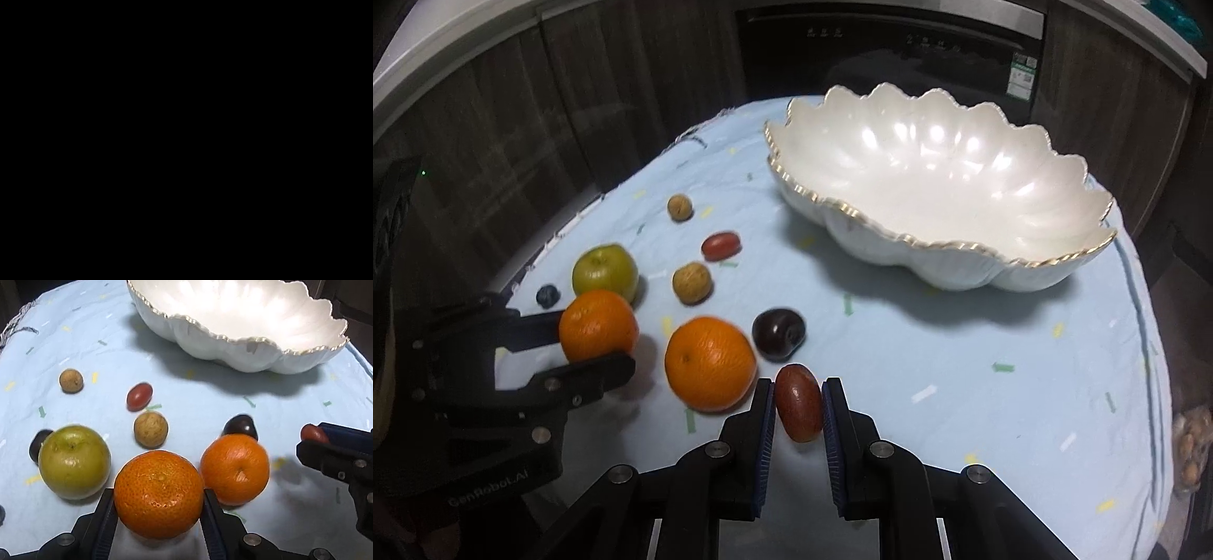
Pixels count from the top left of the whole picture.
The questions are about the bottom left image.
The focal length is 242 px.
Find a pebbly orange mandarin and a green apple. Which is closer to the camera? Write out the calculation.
Pebbly orange mandarin: at (159, 494), depth ≈ 9.9 cm
Green apple: at (73, 463), depth ≈ 13.2 cm
Compare the depths: 9.9 < 13.2
Closer to the camera: pebbly orange mandarin
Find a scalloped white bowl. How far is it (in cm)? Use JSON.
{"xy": [238, 340], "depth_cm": 16.9}
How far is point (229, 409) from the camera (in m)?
0.208
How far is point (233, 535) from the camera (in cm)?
8.1
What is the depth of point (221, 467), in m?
0.139
